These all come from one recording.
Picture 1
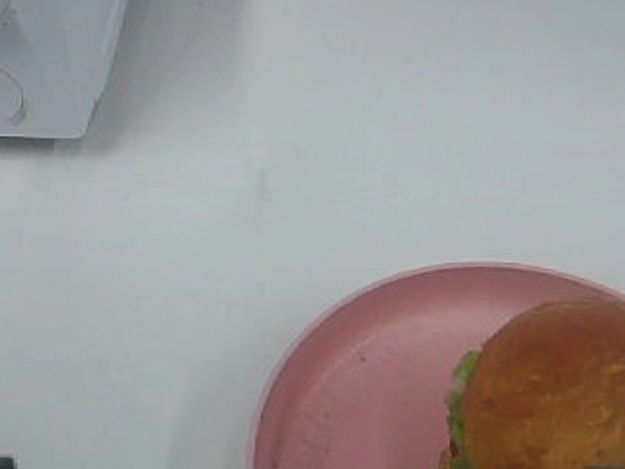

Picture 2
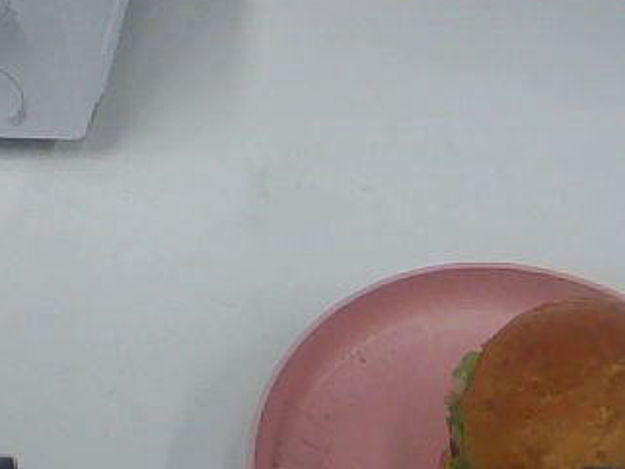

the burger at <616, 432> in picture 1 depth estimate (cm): 28.0
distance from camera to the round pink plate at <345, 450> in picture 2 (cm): 39.6
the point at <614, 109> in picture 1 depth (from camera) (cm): 57.2
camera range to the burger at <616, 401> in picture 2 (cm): 28.4
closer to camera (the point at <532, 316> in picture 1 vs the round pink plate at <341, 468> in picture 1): point at <532, 316> in picture 1
